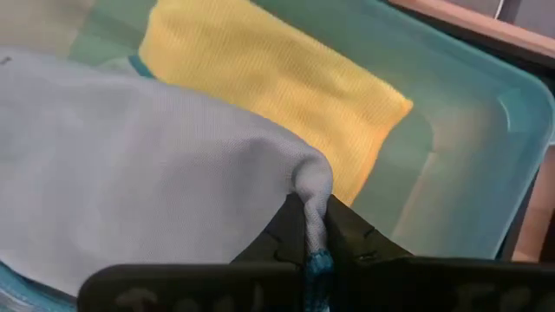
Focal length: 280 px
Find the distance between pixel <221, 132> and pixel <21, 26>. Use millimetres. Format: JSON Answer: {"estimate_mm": 153}
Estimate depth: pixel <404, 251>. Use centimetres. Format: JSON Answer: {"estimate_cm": 6.3}
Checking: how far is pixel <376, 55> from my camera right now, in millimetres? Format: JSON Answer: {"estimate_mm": 170}
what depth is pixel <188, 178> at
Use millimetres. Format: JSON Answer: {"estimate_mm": 136}
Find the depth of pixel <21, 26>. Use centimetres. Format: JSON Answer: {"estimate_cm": 17.1}
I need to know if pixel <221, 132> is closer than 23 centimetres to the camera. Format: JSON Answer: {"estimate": true}
